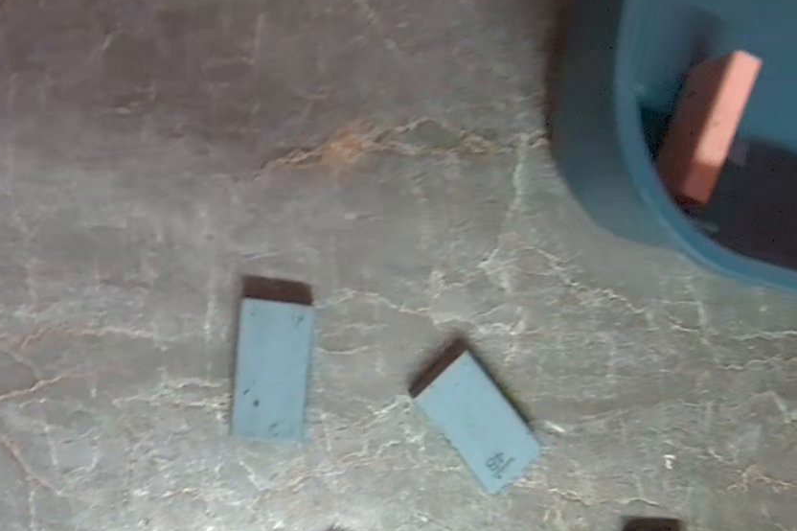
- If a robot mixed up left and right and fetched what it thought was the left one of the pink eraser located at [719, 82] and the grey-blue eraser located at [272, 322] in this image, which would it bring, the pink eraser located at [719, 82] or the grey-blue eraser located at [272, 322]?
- the pink eraser
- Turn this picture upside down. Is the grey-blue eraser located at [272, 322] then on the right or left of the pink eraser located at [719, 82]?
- right
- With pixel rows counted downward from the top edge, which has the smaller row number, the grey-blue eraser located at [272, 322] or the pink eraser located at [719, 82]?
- the pink eraser
